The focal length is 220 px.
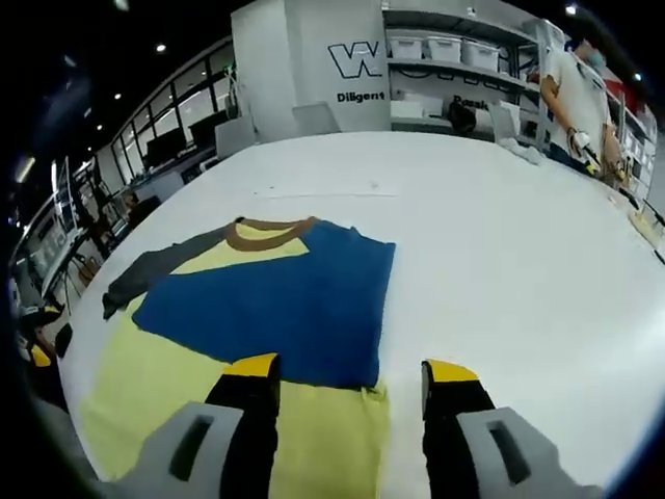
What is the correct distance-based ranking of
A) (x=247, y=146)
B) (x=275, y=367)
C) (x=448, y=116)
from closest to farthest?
(x=275, y=367)
(x=448, y=116)
(x=247, y=146)

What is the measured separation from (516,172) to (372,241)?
49.2 centimetres

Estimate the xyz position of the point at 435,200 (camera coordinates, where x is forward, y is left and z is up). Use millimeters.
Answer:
(302, -138, 91)

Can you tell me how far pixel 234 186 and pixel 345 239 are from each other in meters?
0.39

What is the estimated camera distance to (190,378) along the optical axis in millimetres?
134

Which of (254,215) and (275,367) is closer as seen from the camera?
(275,367)

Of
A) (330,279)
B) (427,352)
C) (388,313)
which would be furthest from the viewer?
(330,279)

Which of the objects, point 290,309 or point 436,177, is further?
point 436,177

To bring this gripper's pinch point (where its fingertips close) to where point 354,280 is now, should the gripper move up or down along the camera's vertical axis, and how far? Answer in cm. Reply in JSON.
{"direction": "up", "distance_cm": 3.8}

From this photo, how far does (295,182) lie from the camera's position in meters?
0.41

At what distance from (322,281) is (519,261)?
0.22 m

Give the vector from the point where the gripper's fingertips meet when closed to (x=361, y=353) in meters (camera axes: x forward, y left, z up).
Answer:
(0.015, 0.000, -0.010)

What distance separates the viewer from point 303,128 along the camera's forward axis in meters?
1.57

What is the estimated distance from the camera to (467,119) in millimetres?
1365

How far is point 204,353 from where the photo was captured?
0.498 ft

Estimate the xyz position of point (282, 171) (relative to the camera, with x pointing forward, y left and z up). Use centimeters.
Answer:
(49.3, 15.3, 22.1)

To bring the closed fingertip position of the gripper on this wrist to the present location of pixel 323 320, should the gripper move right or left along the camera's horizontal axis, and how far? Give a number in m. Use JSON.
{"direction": "left", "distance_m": 0.027}

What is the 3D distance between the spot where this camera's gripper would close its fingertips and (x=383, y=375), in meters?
0.03

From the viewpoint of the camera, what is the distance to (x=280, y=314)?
178mm

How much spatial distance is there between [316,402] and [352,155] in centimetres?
53.8

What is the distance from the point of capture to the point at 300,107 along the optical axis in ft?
4.99

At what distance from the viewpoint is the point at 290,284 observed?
0.20m

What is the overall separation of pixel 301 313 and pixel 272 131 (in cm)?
251.0

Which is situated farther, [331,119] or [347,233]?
[331,119]

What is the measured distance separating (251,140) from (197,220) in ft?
6.42

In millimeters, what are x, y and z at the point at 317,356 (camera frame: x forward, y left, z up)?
(147, 19, -69)

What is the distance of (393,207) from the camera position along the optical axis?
0.973 ft
